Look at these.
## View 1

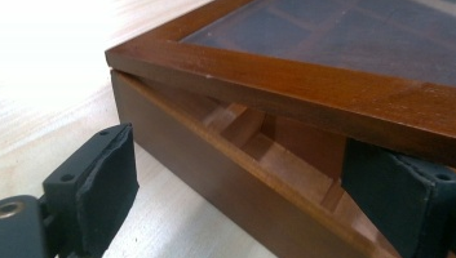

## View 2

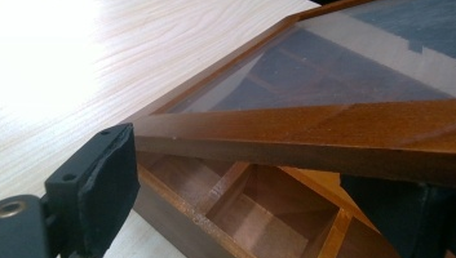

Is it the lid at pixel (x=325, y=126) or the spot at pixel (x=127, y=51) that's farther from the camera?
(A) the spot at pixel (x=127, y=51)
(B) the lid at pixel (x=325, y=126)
A

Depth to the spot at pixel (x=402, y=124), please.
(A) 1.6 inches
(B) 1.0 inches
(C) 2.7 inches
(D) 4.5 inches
C

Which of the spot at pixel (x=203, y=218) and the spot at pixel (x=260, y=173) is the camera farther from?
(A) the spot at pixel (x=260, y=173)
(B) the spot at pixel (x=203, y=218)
A

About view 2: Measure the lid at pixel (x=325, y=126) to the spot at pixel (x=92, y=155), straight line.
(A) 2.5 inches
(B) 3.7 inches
A

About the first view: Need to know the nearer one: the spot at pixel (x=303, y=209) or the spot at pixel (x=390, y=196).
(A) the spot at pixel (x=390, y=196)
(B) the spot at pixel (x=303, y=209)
A

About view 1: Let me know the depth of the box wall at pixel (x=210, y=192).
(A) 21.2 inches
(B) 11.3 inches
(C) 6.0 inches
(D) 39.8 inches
C

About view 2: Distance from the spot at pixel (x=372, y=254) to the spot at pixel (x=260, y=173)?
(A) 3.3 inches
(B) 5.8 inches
A

